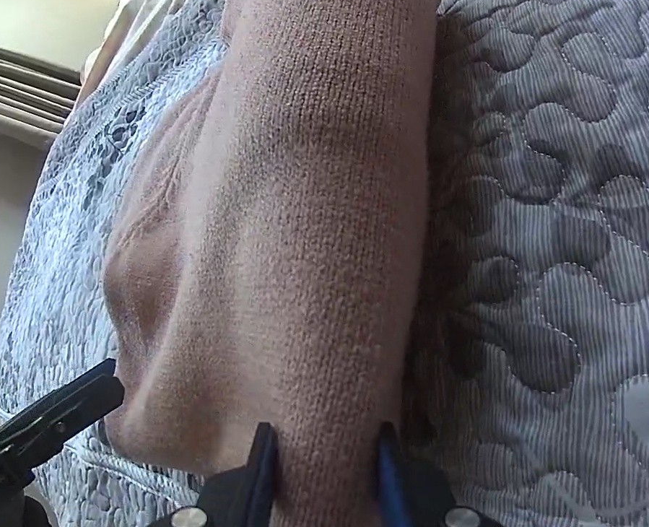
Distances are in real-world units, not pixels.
Going straight from point (528, 3) to point (502, 81) covers 5.2 centimetres.
Going straight from point (90, 191) to point (556, 144) covers 61.6 centimetres.
Going straight from point (364, 79) to point (512, 32) covers 9.4 centimetres.
Of point (364, 79) and point (512, 32), the one nearer the lens is point (364, 79).
The distance between the lens and point (506, 397) is 13.4 centimetres.
Looking through the camera, point (502, 81) is about 16.7 centimetres away.
Looking through the camera, point (556, 144) is about 14.3 centimetres away.
